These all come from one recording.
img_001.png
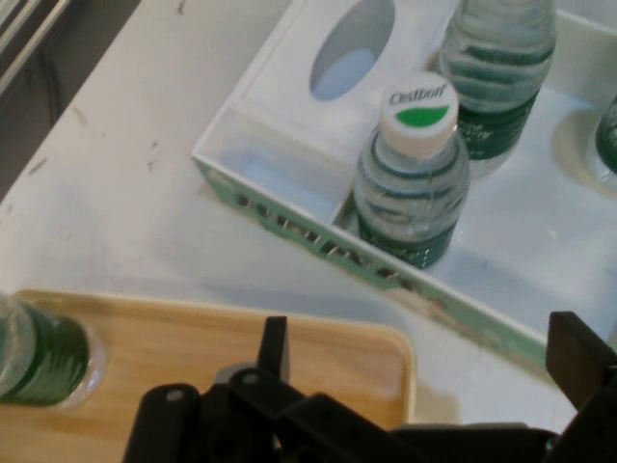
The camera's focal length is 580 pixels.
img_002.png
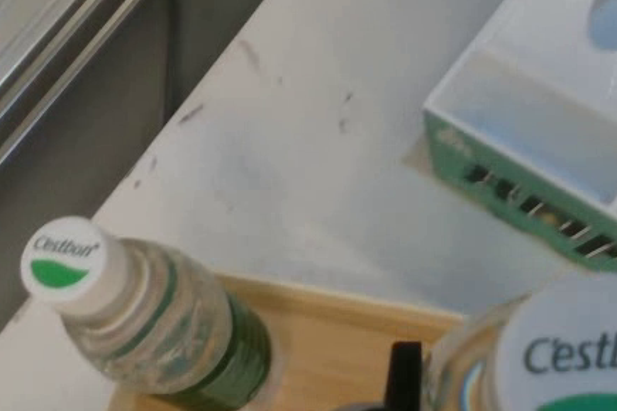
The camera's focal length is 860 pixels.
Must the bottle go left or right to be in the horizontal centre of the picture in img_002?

right

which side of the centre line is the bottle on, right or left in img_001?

right

